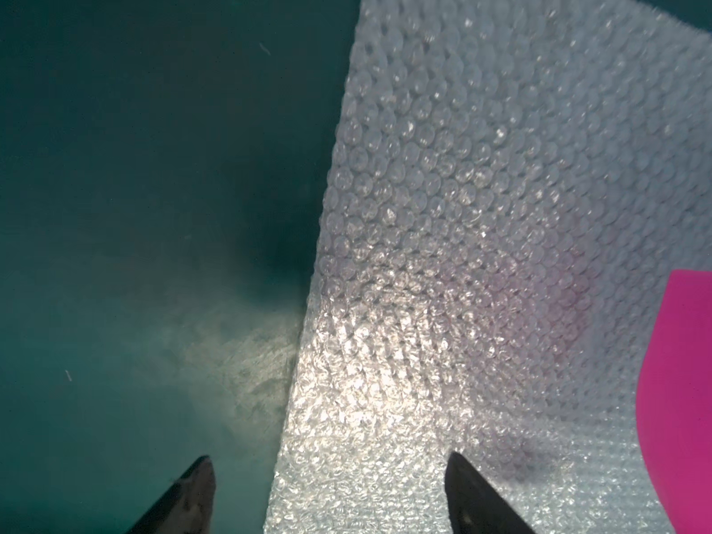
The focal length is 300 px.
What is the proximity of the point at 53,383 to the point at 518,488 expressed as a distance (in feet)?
0.924

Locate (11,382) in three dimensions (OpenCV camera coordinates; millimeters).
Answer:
(-168, 53, 130)

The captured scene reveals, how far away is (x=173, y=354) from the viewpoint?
0.144m

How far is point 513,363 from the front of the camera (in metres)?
0.179

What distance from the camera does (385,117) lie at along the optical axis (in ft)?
0.454

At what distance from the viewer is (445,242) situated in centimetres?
15.3

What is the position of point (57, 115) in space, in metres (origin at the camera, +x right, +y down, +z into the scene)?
(-0.123, -0.058, 0.114)

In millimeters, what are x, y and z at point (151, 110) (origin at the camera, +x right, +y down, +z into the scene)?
(-87, -62, 121)

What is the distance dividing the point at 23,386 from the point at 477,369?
0.235m

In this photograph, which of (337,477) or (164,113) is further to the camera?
(337,477)

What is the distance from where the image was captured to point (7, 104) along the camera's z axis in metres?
0.110

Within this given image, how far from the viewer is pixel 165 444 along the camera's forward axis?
0.154 metres

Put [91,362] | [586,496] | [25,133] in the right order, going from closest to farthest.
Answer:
[25,133] < [91,362] < [586,496]

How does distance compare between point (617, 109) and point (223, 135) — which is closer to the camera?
point (223, 135)

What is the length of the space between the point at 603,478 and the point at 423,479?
0.135 meters

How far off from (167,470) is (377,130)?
20.2cm

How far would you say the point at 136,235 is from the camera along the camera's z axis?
129mm

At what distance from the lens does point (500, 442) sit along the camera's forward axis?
195 millimetres

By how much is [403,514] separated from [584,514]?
14.0 cm

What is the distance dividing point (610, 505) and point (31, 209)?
0.391m

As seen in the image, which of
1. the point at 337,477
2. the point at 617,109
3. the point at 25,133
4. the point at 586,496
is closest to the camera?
the point at 25,133

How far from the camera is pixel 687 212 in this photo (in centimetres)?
18.2

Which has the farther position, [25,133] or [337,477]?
[337,477]
